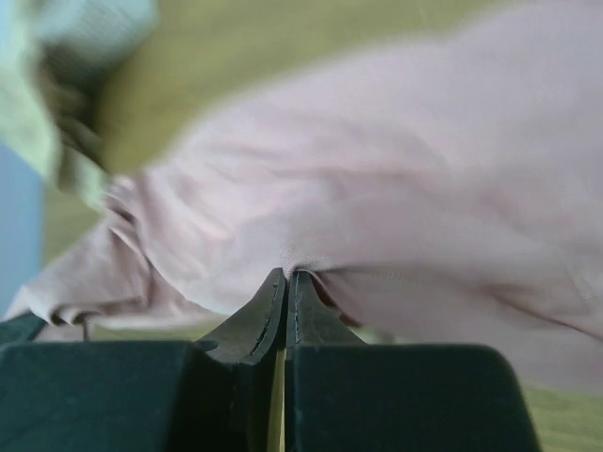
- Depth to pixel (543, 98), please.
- 22.3 cm.
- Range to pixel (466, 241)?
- 23.4 cm.
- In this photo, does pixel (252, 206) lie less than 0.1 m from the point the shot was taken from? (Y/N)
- N.
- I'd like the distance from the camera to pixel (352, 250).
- 25.0 cm.
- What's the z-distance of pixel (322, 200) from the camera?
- 28.2 cm.
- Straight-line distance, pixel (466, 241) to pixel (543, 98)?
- 9.7 cm.
